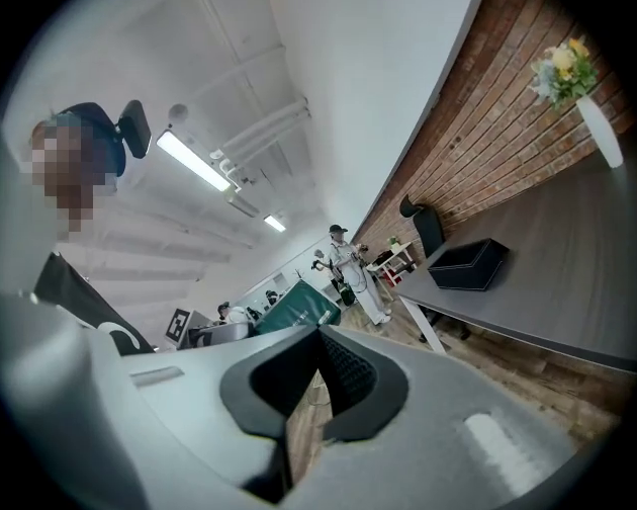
Operator: From where this photo was taken, how far away is the packet seen at [299, 307]? Tell me briefly.
Robot: The camera sees the packet seen at [299, 307] at a depth of 0.6 ft.
Operator: Give me the range from the camera to pixel [295, 115]. Tell me briefly.
Robot: Pixel [295, 115] appears at a camera distance of 4.7 ft.
Operator: Am I right that pixel [326, 206] is closer to the camera than pixel [345, 254], or not? Return a boolean.
Robot: False
Operator: From where this photo was taken, how far away is pixel [220, 333]? Tell me briefly.
Robot: Measured from the camera, pixel [220, 333] is 0.5 ft away.
Operator: Tell me which of pixel [281, 214] and pixel [195, 153] is more distant from the lens. Tell me briefly.
Robot: Out of pixel [281, 214] and pixel [195, 153], the one further from the camera is pixel [281, 214].
Operator: Quick one: depth of pixel [178, 243]? Tell me briefly.
Robot: The camera sees pixel [178, 243] at a depth of 9.3 ft.
